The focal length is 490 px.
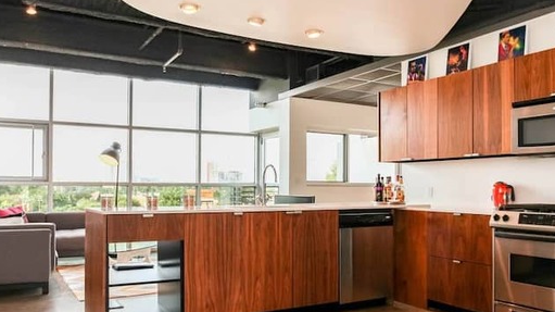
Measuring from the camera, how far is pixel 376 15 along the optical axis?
3.95 meters

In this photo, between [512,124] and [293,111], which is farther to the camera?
[293,111]

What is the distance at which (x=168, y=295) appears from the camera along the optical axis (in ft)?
13.1

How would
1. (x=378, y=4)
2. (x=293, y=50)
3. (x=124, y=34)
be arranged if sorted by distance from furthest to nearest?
(x=293, y=50)
(x=124, y=34)
(x=378, y=4)

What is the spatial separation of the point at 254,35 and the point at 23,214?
4.97 metres

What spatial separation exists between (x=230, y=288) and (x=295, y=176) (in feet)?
16.7

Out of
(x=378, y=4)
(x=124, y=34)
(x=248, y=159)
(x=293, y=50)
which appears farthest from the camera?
(x=248, y=159)

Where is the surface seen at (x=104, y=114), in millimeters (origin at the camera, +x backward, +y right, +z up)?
(-9092, -3167, 760)

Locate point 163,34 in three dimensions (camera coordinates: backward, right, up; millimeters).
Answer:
(-7540, -1742, 1863)

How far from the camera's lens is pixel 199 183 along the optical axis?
9922 millimetres

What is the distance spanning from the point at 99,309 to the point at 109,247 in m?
0.44

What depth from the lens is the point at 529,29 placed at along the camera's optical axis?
423 centimetres

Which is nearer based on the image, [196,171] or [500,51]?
[500,51]

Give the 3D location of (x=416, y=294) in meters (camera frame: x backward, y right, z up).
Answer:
(-4.58, 1.30, -1.29)

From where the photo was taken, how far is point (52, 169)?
338 inches

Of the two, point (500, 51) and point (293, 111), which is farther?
point (293, 111)

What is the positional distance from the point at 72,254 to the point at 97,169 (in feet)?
7.20

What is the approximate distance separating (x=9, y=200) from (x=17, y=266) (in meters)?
3.62

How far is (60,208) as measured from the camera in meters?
8.63

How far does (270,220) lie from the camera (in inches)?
161

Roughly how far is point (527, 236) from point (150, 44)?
18.9 ft

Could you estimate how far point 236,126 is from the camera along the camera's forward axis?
410 inches

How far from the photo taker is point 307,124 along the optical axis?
8.97 metres
